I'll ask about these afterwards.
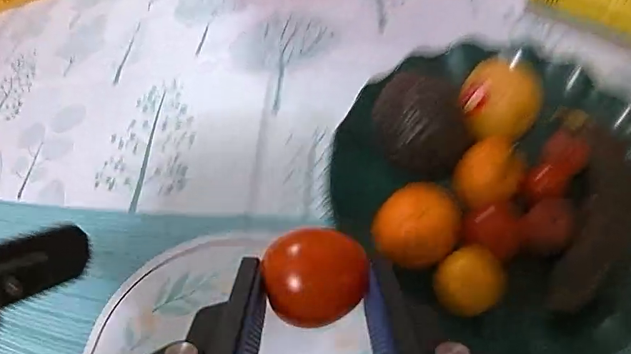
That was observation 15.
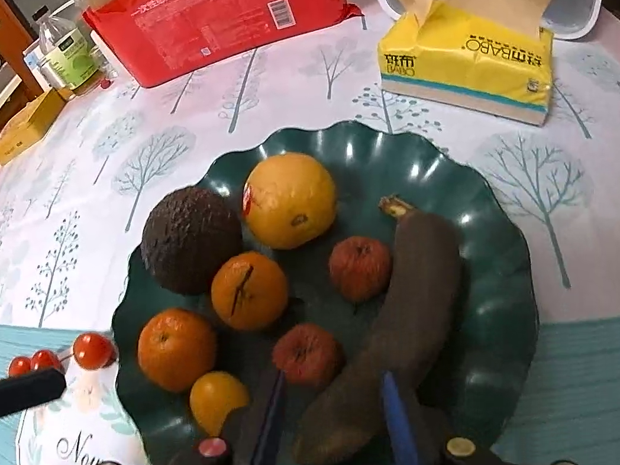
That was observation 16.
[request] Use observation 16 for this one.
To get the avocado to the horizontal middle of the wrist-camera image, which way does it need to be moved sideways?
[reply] Right.
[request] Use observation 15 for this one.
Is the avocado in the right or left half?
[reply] Right.
